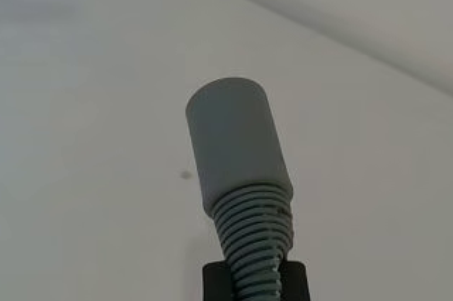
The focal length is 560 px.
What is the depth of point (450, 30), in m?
0.317
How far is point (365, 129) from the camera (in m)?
0.304
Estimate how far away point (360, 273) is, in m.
0.249
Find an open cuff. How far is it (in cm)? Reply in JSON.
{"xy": [234, 144], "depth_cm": 16.8}
